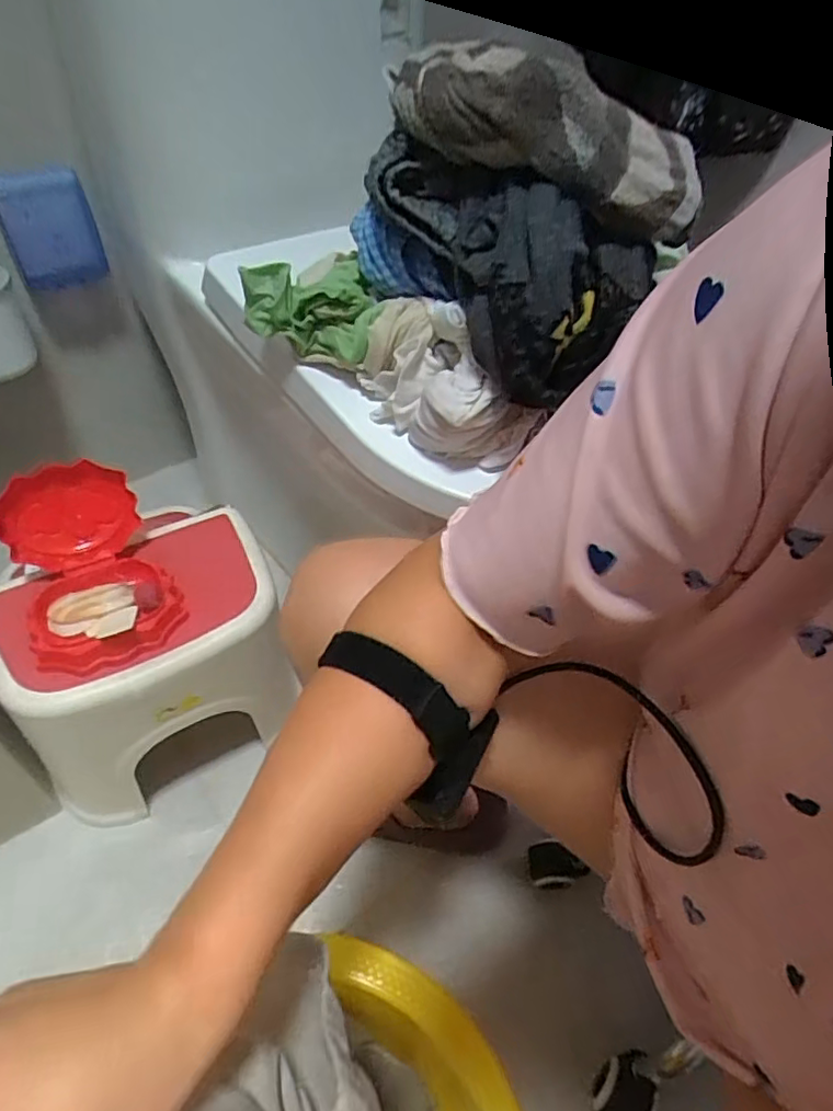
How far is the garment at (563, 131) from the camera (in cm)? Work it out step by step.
Edge pixels: (388, 71), (701, 197)
Actual size ≈ 21.8 cm
Size in the image = sqrt((701 - 388)^2 + (197 - 71)^2) = 337 px
Focal length ≈ 630 px
Distance = focal length * actual size / size in the image = 630 * 21.8 / 337 = 40.8 cm
